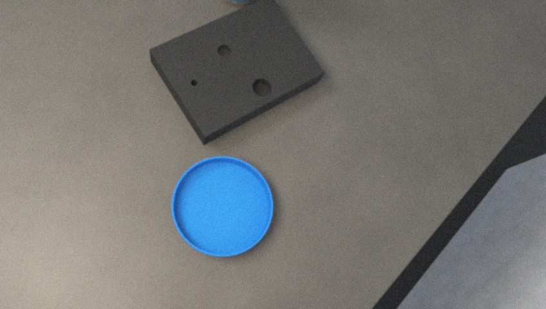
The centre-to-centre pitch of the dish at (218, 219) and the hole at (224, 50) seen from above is 5 in.
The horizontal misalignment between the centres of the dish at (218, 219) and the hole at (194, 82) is 4 in.
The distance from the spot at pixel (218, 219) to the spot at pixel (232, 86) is 5 in.
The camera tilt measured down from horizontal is 69°.
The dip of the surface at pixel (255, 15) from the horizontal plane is 0°.
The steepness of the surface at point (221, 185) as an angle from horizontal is 0°.
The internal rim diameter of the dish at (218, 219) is 3 in.
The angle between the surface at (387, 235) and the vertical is 90°.
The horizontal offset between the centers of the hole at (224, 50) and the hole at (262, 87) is 2 in.
